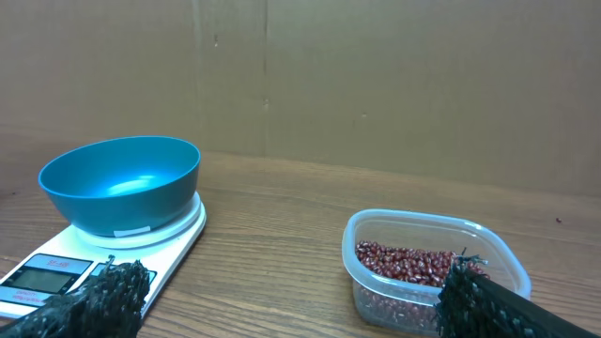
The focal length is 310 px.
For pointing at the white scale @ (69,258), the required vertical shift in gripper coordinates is down.
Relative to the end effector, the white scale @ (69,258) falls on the left.
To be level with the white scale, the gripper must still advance 7.1 inches.
